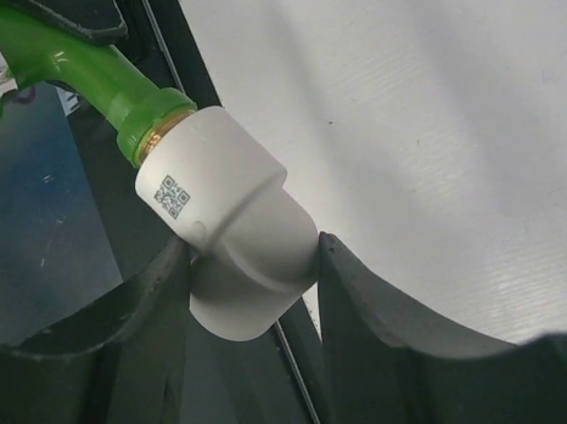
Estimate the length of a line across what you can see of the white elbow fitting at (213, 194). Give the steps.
True span ≈ 6.3 cm
Opposite edges: (177, 124), (278, 316)
Span in the image = √((278 - 177)² + (316 - 124)²) = 217 px
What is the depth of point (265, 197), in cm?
13.0
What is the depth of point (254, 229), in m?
0.129
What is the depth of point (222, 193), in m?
0.125
